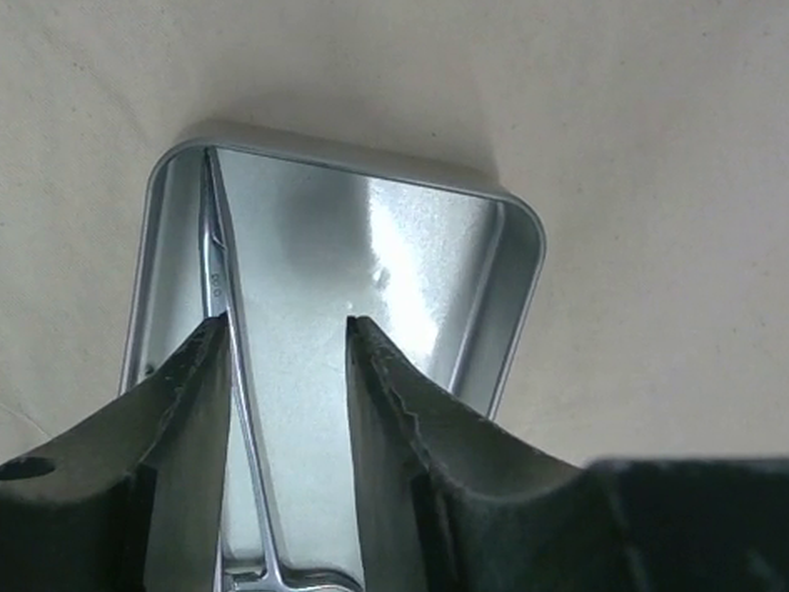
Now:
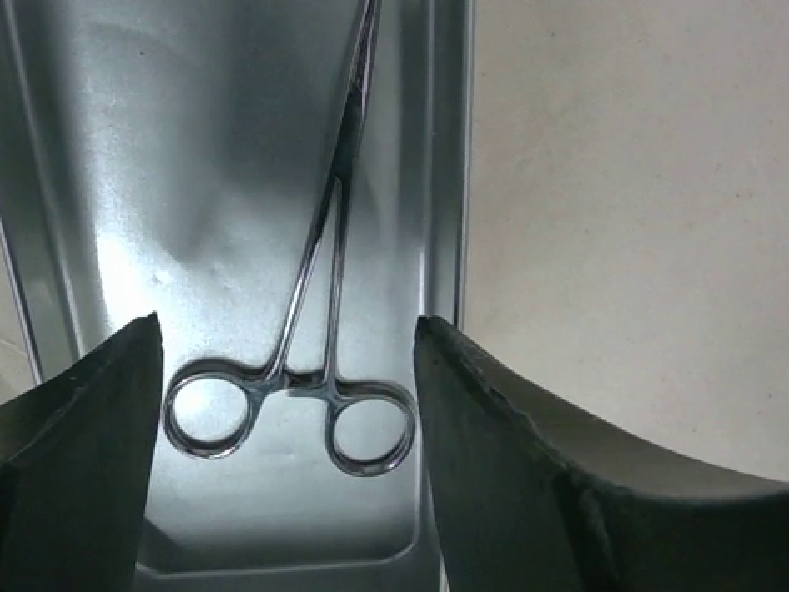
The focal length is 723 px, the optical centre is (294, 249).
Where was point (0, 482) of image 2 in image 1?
on the gripper
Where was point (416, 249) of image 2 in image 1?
hidden
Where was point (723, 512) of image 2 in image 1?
on the gripper
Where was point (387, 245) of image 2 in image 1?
hidden
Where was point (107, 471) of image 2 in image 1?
on the gripper
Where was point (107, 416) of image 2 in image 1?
on the gripper
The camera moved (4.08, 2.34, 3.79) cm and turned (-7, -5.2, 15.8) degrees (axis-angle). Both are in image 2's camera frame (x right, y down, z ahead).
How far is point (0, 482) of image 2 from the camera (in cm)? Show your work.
Match in image 1: it moves with the camera, so can't triangulate
Depth by eye ~ 6.8 cm
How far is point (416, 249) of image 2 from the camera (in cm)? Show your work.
Match in image 1: hidden, so can't triangulate
Depth by eye ~ 17.0 cm
